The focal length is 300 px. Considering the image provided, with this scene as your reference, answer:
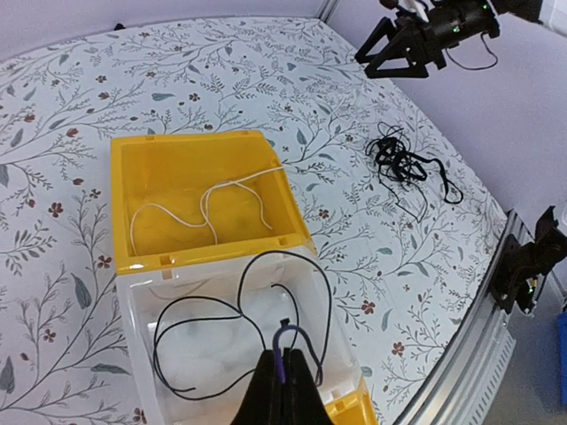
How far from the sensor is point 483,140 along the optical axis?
593 millimetres

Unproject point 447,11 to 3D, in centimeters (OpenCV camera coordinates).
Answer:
(21.4, -25.1, 28.9)

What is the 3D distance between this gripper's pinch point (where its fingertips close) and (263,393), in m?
0.028

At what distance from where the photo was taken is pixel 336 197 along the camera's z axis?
38.4 centimetres

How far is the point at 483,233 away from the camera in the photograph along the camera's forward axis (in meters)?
0.482

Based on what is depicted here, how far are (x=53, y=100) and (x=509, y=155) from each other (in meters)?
0.868

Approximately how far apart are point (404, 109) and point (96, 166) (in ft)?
1.925

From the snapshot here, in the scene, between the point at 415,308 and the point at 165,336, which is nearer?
the point at 165,336

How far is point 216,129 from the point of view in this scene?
0.372 metres

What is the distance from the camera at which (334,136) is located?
449mm

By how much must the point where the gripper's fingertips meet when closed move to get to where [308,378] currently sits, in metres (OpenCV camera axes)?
(0.007, -0.005, -0.020)

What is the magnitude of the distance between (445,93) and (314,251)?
1.986 feet

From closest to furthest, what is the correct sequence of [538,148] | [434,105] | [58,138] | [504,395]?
[58,138], [504,395], [538,148], [434,105]

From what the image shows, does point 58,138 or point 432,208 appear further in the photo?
point 432,208

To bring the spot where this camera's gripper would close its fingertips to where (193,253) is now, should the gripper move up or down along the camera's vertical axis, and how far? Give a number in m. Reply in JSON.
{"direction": "up", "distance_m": 0.021}

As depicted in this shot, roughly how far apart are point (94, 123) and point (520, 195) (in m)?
0.843

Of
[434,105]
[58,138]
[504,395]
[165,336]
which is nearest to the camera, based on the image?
[165,336]

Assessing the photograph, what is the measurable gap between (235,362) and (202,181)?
0.181 m

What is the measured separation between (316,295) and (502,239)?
0.485 m

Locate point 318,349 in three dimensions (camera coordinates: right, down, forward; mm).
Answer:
(35, 129, 255)

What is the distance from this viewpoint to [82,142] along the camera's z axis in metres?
0.294

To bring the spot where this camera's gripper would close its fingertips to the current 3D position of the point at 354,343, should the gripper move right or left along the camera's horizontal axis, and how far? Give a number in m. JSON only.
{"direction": "right", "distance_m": 0.077}

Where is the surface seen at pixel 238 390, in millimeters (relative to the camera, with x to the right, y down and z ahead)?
(-36, 157, 227)

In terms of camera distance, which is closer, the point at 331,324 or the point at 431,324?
the point at 331,324

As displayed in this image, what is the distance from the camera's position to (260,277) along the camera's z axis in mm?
244

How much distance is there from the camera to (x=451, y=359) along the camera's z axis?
1.041 ft

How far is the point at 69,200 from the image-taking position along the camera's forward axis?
0.842 ft
